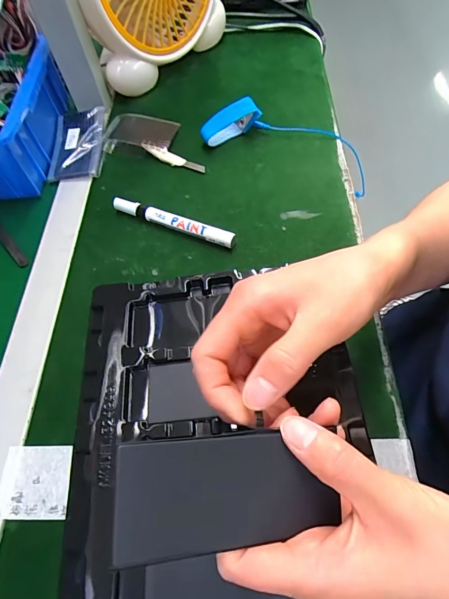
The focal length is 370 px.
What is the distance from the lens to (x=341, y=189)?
404 mm

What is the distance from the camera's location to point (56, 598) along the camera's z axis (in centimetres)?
24.7

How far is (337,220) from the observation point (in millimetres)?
382

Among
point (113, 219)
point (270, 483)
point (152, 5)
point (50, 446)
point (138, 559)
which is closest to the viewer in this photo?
point (138, 559)

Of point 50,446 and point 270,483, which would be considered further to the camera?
point 50,446

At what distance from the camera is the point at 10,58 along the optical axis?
0.392 m

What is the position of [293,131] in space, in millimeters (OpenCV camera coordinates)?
(84, -202, 446)

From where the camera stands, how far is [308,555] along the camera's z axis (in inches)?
6.30

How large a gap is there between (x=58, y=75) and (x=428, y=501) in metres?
0.560

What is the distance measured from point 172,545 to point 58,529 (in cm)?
15.9

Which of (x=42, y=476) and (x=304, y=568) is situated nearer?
(x=304, y=568)

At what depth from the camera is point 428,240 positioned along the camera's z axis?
25.2 centimetres

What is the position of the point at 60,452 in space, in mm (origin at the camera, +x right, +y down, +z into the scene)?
(-129, 121, 292)

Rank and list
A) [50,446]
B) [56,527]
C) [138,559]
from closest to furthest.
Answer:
[138,559] < [56,527] < [50,446]

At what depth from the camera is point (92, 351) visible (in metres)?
0.321

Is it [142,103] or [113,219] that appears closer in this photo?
[113,219]

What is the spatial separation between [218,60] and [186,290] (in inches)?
15.04

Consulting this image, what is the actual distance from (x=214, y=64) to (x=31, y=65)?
9.47 inches

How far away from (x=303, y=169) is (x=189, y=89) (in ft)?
0.697

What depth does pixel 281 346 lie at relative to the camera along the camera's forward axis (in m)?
0.185

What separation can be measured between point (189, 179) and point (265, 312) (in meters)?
0.288

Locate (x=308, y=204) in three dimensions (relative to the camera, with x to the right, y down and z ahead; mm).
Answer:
(90, -102, 398)

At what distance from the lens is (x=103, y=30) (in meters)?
0.439
